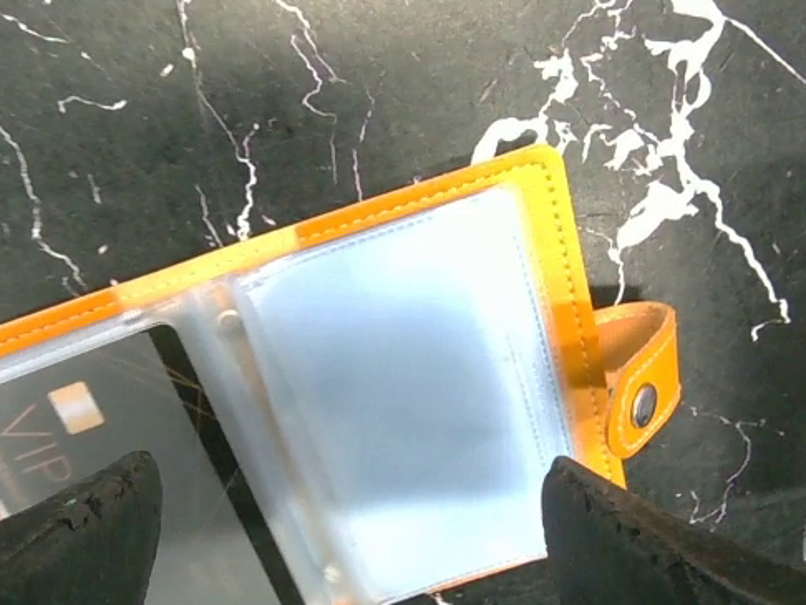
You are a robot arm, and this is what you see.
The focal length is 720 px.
- how far do the fingers have to go forward to get to the pale blue card at x=400, y=372
(in meters)
- 0.023 meters
- how far to the dark grey VIP card at x=55, y=443 from the fingertips
(in meters)
- 0.067 meters
- Side of the pale blue card at x=400, y=372 with respect to the end effector: left or right?
- Right
